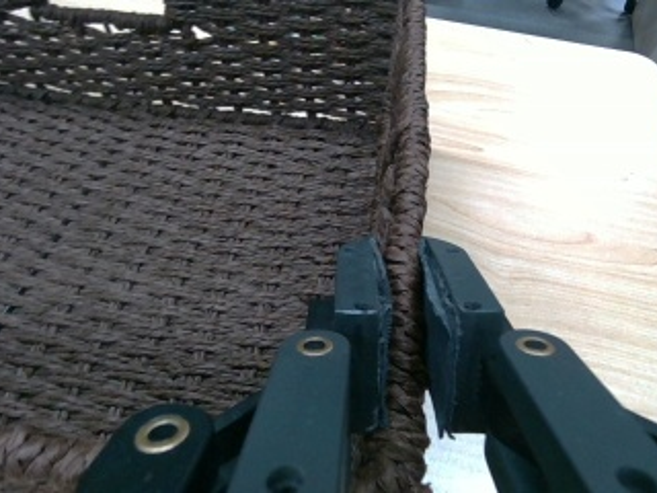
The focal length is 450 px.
How far away from the viewer does point (228, 52) sit? Roughly is fine.

11 inches

How far away from the viewer does point (417, 344) sit? Roughly is fine.

4 inches

How far away from the viewer does point (588, 253) sit? Roughly is fine.

10 inches

How far away from the viewer does point (150, 173) sit? Roughly is fine.

11 inches

